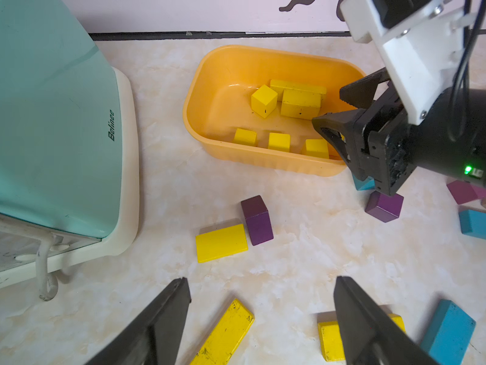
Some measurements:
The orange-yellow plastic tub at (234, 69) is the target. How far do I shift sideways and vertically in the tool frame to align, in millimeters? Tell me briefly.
Shift 41 millimeters left and 82 millimeters up.

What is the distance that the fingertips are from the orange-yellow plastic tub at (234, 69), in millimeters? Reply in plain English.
Straight-line range from the fingertips to the orange-yellow plastic tub at (234, 69): 317 millimeters.

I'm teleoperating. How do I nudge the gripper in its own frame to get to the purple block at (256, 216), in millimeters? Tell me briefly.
Go 4 millimeters left, 64 millimeters down and 136 millimeters forward.

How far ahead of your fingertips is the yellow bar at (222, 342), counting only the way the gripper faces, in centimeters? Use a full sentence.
The approach depth from the fingertips to the yellow bar at (222, 342) is about 5 centimeters.

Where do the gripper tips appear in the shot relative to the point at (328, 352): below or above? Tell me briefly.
The gripper tips appear above the point at (328, 352) in the shot.

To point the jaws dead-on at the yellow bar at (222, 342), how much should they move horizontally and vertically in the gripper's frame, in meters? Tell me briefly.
The gripper should go 0.04 meters left and 0.15 meters down.

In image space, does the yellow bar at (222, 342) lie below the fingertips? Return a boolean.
True.

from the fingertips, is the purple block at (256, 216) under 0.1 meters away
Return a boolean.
false

